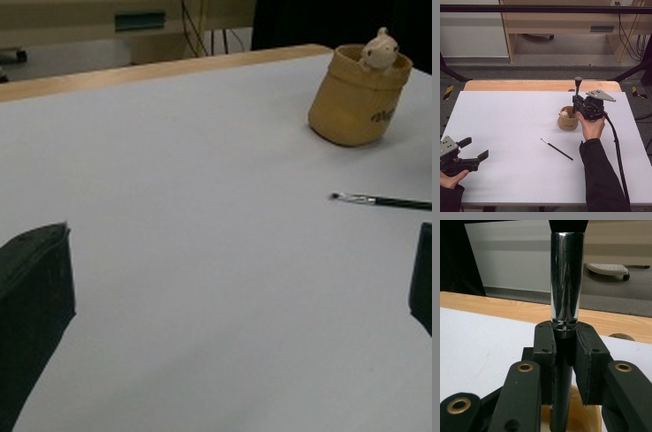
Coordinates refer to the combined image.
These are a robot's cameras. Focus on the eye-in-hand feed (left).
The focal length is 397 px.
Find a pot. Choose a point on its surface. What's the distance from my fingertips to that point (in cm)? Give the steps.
Where the fingertips would meet: at (234, 244), depth: about 11.4 cm
Pot: at (358, 103), depth: about 36.1 cm
Forward = object depth - fingertip depth = 36.1 - 11.4 = 24.7 cm
Right of the fingertips: about 13.4 cm
Down from the fingertips: about -11.3 cm
Straight-line distance = sqrt(forward^2 + right^2 + down^2) = sqrt(24.7^2 + 13.4^2 + (-11.3)^2) = 30.3 cm
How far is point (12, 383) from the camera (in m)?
0.067
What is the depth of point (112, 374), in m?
0.189
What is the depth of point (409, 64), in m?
0.369
